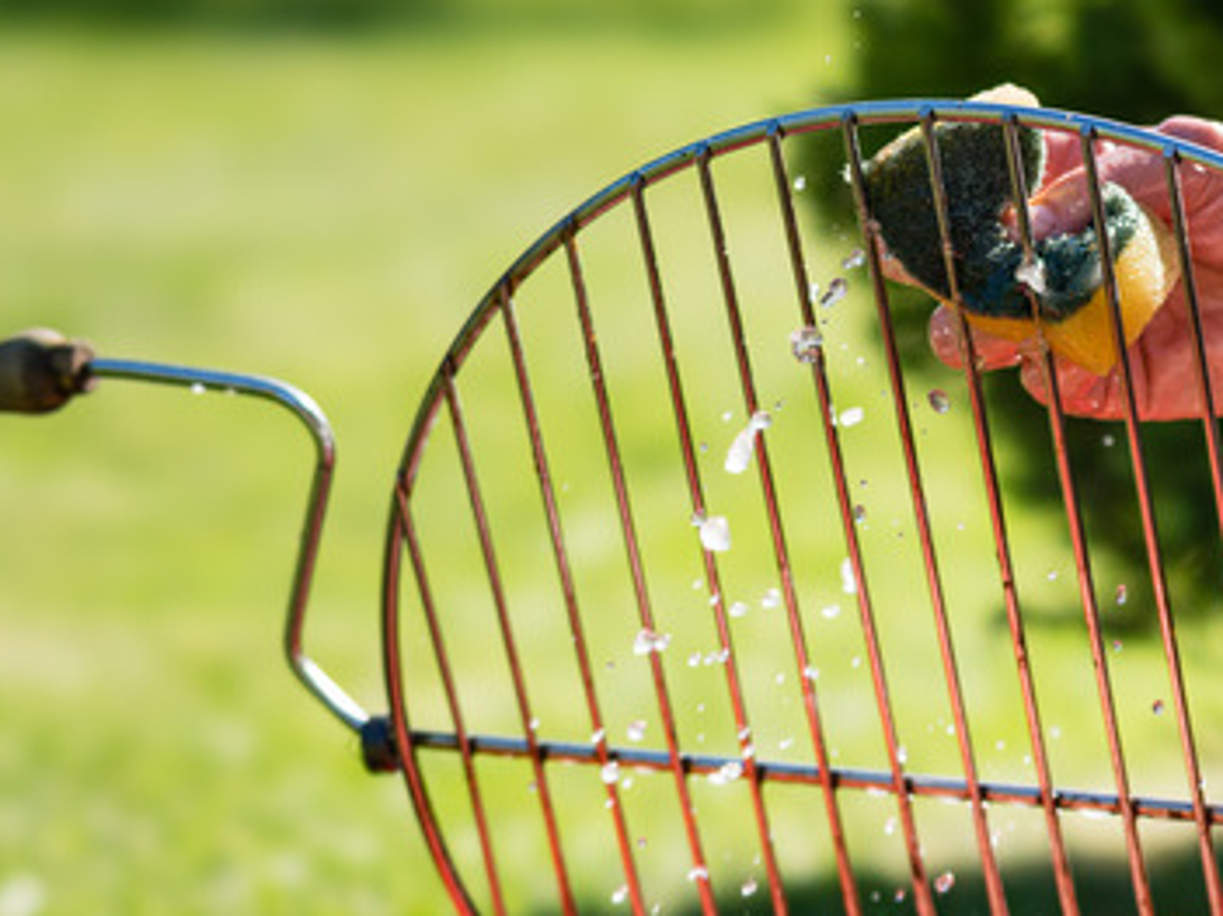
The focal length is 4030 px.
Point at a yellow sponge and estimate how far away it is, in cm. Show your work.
Pixel: (998, 249)
Opposite edges: (872, 158), (1148, 318)
Span in pixels = sqrt((1148 - 872)^2 + (318 - 158)^2) = 319 px
Actual span ≈ 9.0 cm
Distance from the camera = focal length * actual span / span in pixels = 4030 * 9.0 / 319 = 113.7 cm
